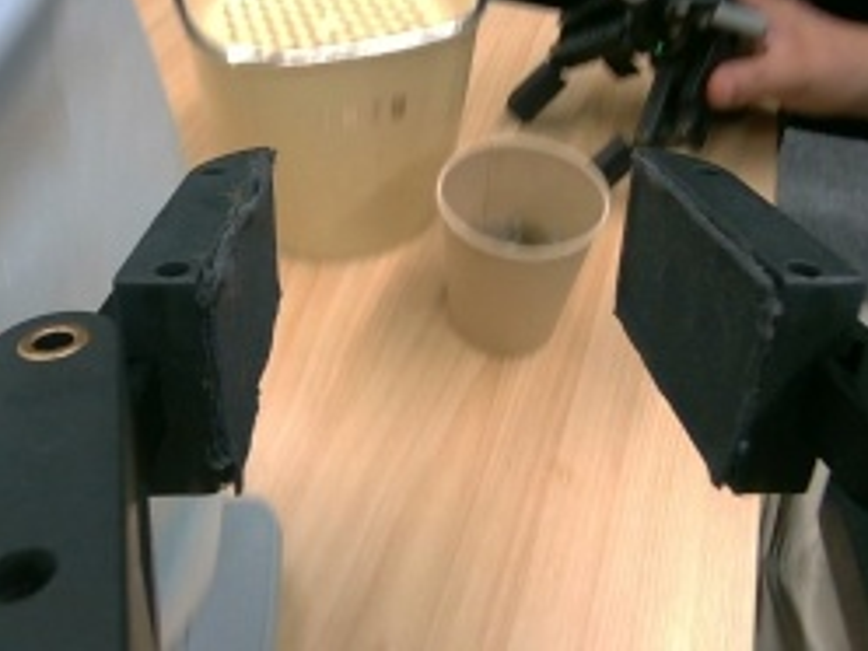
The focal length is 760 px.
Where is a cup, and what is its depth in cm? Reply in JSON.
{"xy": [519, 187], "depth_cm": 36.2}
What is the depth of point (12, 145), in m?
0.10
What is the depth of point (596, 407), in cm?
34.6
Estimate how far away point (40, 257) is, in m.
0.11
